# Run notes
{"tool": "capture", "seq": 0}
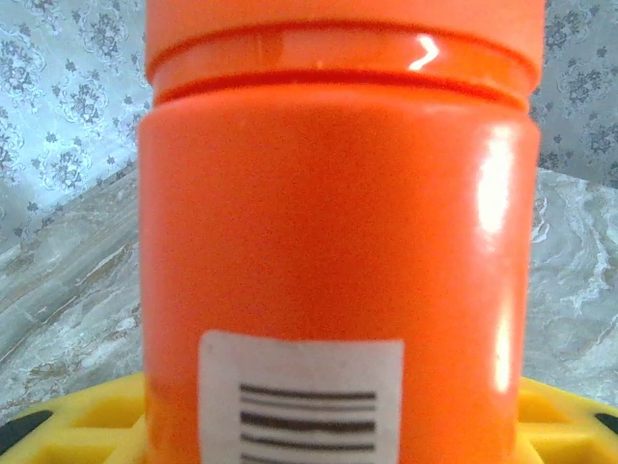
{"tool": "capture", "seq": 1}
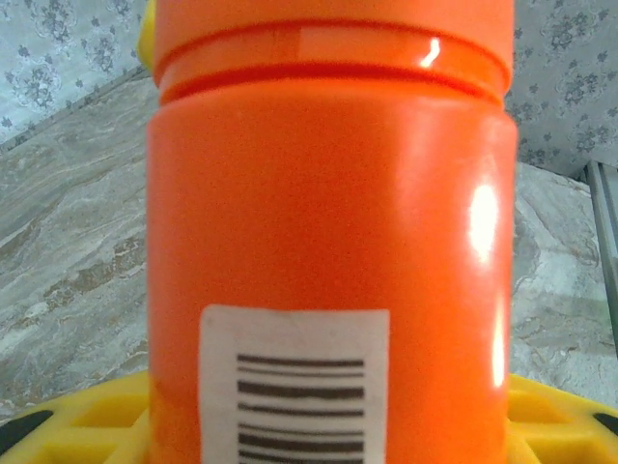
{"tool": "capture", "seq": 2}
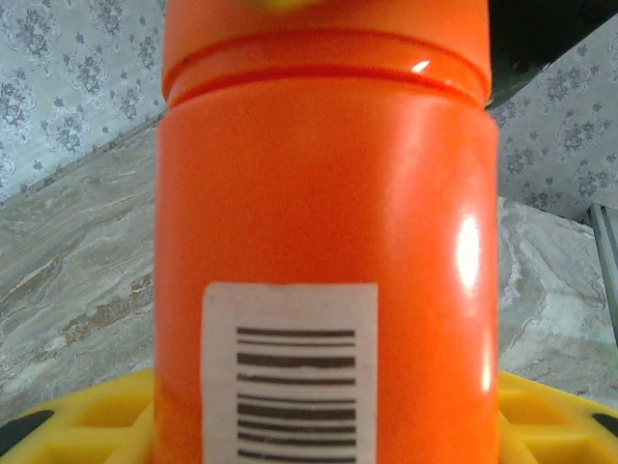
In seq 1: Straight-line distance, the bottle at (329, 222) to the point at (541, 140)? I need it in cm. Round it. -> 70
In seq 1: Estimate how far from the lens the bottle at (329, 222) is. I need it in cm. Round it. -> 4
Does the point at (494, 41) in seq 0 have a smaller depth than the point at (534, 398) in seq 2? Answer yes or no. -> Yes
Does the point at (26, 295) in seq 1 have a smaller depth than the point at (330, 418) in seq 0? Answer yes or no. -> No
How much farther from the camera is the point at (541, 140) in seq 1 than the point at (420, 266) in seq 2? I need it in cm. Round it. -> 57
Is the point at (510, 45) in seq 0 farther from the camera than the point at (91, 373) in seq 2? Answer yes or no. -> No
